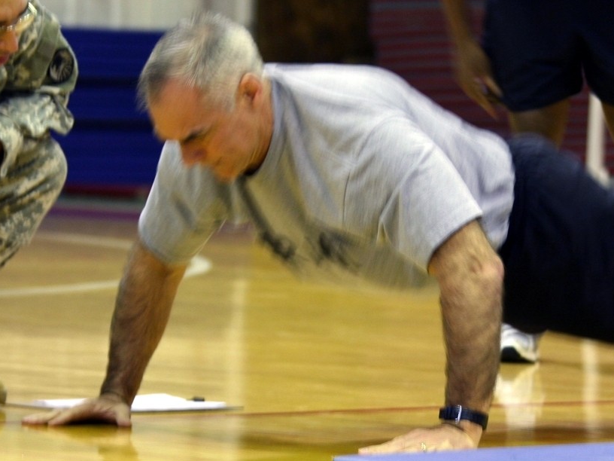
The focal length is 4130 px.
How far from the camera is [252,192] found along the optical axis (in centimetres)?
637

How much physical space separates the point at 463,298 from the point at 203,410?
1.53 meters

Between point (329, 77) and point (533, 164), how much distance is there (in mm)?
462

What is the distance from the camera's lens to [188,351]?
935 cm

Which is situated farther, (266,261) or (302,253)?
(266,261)

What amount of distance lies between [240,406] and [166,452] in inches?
46.6

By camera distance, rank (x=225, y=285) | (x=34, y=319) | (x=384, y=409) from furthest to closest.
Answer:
(x=225, y=285) > (x=34, y=319) > (x=384, y=409)

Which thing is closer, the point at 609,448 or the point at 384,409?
the point at 609,448

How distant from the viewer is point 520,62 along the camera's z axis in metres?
9.53

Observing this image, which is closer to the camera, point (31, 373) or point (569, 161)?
point (569, 161)

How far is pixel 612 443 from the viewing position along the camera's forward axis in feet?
20.6

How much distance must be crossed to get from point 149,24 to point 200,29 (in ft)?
56.0

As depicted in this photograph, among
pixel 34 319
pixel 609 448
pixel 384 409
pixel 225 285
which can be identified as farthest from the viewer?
pixel 225 285

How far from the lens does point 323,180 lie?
6.21 meters

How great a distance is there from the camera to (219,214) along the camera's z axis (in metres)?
6.58

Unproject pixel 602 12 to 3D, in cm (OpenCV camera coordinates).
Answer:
(66, -49, 928)

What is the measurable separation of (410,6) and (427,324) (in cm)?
1107

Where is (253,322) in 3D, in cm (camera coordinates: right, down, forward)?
(-14, 24, 1066)

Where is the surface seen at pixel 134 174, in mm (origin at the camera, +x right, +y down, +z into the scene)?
(-906, -294, 21662)

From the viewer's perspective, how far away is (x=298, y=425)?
712 centimetres

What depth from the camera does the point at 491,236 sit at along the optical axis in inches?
254

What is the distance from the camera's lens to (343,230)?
6.26 m

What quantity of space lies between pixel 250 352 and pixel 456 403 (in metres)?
3.28
